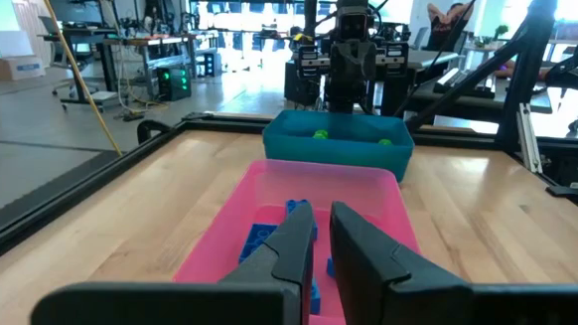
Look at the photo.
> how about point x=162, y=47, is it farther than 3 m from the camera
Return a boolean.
true
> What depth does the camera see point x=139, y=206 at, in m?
0.45 m
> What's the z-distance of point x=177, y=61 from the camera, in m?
4.79 m
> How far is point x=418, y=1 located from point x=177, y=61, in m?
3.57 m
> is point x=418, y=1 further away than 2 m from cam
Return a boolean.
true
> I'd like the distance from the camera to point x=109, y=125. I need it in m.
3.43 m
